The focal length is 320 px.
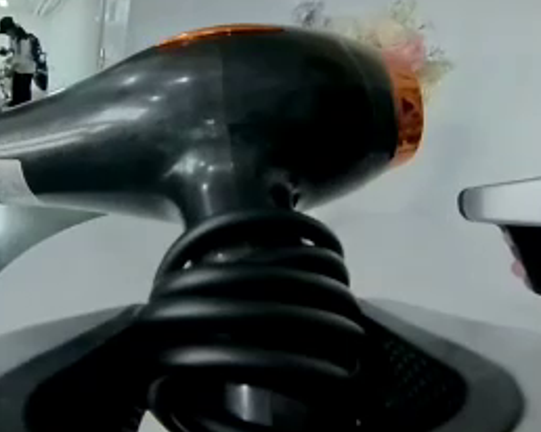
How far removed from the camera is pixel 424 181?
882 millimetres

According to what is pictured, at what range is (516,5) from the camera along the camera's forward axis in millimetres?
588

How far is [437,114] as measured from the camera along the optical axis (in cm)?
81.2

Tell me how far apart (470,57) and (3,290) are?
1.05 m

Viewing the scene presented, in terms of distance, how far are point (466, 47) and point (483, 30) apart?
0.208ft

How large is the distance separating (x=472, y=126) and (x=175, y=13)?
5.895 ft

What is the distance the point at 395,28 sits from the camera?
0.32 m

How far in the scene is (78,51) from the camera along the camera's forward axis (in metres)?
3.57

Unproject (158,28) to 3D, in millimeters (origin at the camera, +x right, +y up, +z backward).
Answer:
(-769, 1287, -1843)

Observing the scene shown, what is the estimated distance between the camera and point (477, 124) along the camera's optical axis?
745mm

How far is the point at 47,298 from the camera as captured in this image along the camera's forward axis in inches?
11.04

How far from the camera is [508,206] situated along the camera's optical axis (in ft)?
0.63

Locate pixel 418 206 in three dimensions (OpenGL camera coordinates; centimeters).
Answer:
(43.6, 1.8, -90.9)

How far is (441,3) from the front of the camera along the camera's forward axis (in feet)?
2.35

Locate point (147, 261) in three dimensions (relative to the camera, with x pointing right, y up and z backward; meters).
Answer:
(-0.151, -0.060, -0.379)

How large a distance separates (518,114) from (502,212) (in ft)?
2.31
